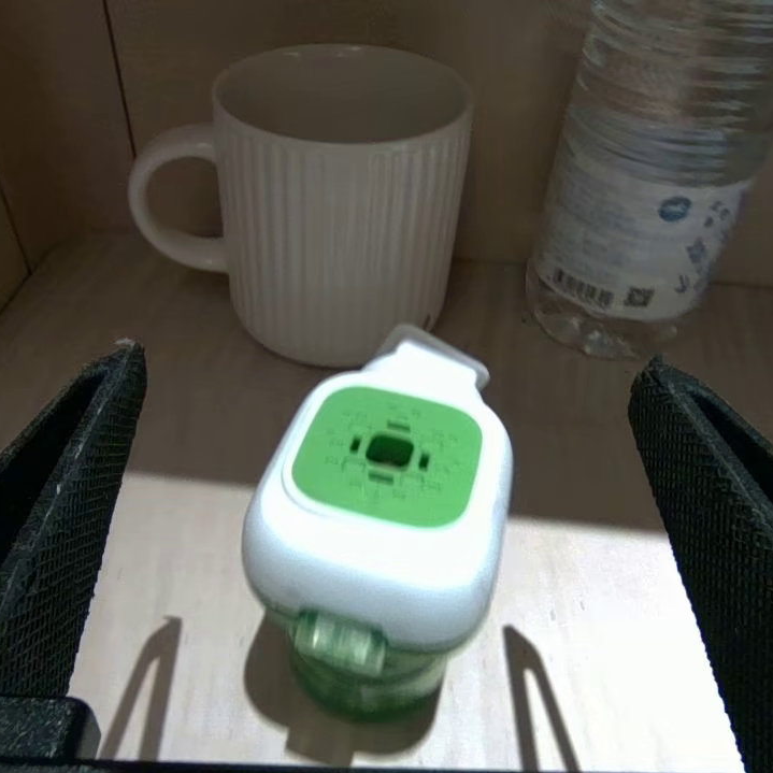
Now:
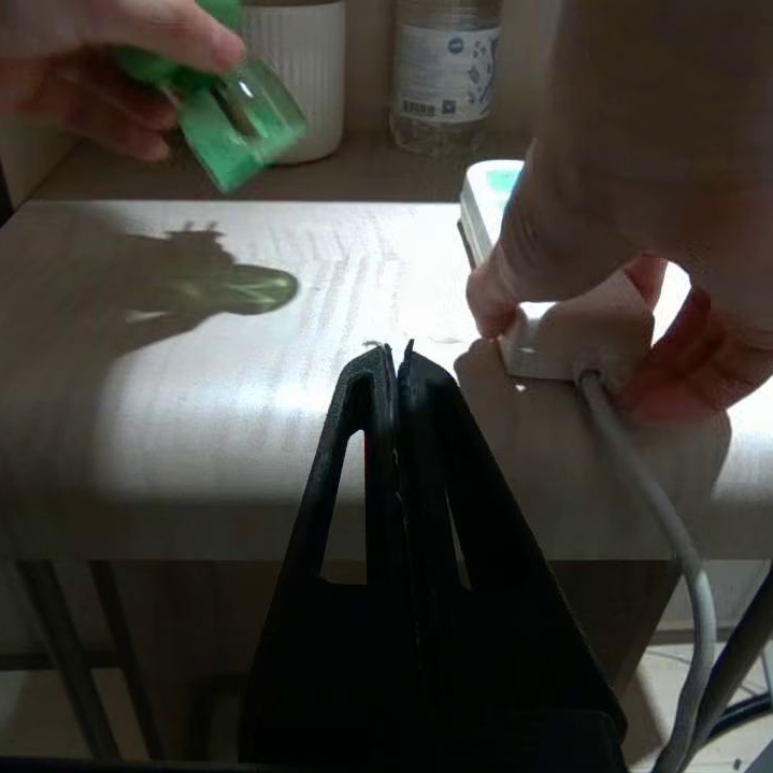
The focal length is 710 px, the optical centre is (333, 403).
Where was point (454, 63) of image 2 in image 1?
[664, 235]
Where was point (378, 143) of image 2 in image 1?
[504, 303]
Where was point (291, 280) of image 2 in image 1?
out of view
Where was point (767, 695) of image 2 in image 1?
out of view
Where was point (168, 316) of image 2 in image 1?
out of view
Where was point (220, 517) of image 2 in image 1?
out of view
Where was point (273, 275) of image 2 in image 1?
out of view
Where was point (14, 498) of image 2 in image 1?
out of view
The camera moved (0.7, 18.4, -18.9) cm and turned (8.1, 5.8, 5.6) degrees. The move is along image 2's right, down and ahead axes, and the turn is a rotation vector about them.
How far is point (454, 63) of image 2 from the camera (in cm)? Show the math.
In image 1: (664, 235)
Lens distortion: small
Without the rotation = (664, 235) rotated by (-8.1, -5.8, -5.6) degrees = (561, 317)
Parallax in y = 317 - 63 = 254 px
Pixels from centre = 317 - 403 = -86 px
Depth = (focal length · move down - pixels from centre · move ahead) / parallax = (710 · 18.4 - (-86) · (-18.9)) / 254 = (13064 - 1625.4) / 254 = 11438.6 / 254 = 45.0 cm
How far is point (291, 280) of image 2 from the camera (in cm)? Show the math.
In image 1: out of view, so can't triangulate
Depth by eye ≈ 33.3 cm
